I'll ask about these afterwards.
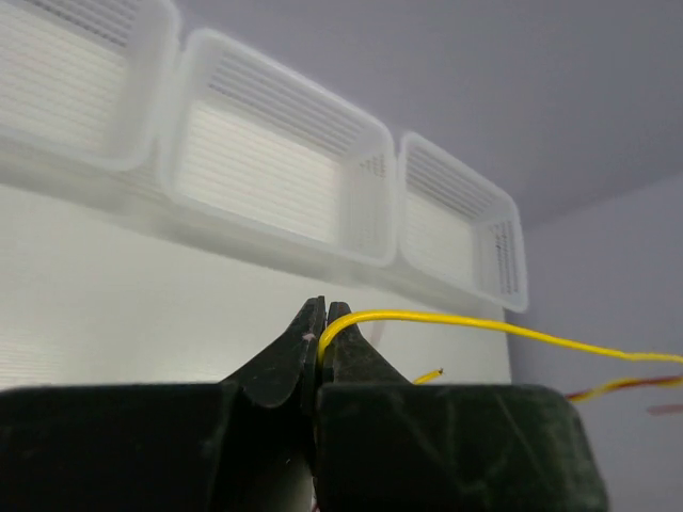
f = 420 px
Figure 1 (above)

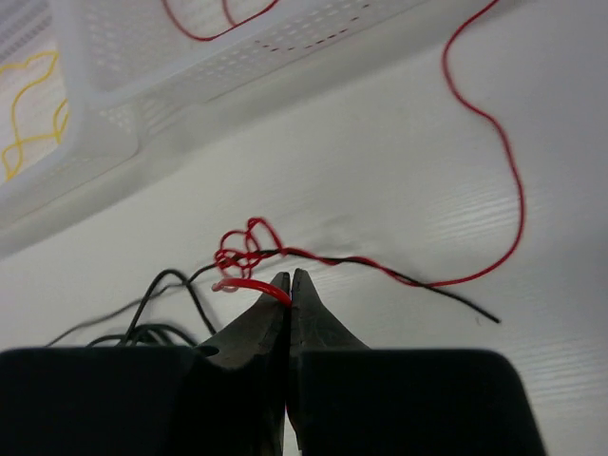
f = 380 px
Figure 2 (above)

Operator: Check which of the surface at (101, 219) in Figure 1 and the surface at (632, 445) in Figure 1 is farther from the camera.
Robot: The surface at (632, 445) in Figure 1.
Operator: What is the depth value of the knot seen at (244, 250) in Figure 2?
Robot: Roughly 34.8 cm.
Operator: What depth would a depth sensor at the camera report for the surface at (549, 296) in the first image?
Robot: Roughly 91.0 cm.
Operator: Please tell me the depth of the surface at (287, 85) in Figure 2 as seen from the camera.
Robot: Roughly 34.1 cm.
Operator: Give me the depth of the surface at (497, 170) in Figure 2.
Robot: Roughly 27.6 cm.
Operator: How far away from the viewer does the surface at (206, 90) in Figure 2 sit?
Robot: Roughly 33.4 cm.
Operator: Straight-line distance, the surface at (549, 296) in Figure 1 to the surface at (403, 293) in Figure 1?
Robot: Roughly 37.1 cm.
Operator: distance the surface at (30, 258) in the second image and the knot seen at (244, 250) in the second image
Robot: Roughly 29.8 cm.
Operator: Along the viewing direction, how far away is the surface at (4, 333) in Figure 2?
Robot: Roughly 46.3 cm.
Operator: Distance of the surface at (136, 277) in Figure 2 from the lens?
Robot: Roughly 39.3 cm.
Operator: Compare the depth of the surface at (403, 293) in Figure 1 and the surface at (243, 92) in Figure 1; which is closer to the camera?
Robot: The surface at (243, 92) in Figure 1.
